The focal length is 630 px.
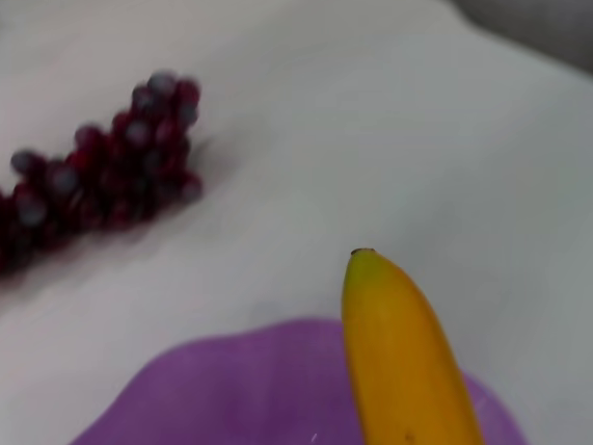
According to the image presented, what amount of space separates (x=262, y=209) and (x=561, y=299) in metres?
0.183

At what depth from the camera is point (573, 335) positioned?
1.118 ft

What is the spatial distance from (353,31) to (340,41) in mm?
17

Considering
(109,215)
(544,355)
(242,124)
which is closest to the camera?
(544,355)

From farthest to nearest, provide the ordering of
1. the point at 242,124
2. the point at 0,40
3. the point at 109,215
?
the point at 0,40 > the point at 242,124 > the point at 109,215

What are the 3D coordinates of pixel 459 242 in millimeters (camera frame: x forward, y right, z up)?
(380, 99, -12)

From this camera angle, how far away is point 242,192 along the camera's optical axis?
1.344ft

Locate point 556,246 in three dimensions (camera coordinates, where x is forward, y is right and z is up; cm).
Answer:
(37.7, 15.5, -1.5)

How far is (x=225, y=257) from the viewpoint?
37.8 centimetres

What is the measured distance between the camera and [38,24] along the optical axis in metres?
0.535

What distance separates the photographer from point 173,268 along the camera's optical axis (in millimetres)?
374

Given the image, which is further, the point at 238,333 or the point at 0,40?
the point at 0,40

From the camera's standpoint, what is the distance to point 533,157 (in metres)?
0.424

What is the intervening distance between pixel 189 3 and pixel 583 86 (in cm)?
32.8

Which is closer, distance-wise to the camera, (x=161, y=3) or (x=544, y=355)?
(x=544, y=355)

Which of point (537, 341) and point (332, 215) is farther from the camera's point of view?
point (332, 215)

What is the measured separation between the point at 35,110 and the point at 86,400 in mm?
239

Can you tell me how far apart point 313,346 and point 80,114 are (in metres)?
0.256

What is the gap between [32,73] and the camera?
0.495m

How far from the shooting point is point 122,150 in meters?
0.366

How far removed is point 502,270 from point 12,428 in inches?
10.84

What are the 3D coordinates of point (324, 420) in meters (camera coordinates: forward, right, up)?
(0.313, 0.014, -0.098)

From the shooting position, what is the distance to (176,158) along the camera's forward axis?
15.12 inches
